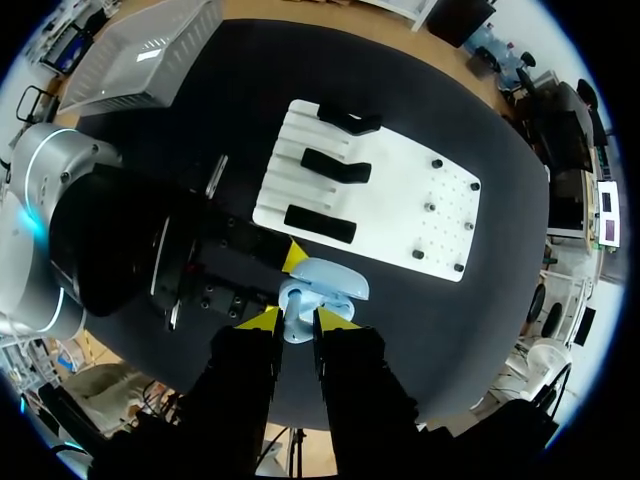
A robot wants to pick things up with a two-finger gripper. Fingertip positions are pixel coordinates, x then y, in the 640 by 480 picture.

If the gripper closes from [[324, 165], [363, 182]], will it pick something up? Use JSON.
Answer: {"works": false, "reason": "finger_hits_object"}

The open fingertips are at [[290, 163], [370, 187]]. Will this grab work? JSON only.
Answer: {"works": true}

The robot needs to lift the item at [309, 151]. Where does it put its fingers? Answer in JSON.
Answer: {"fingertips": [[327, 189], [337, 153]]}

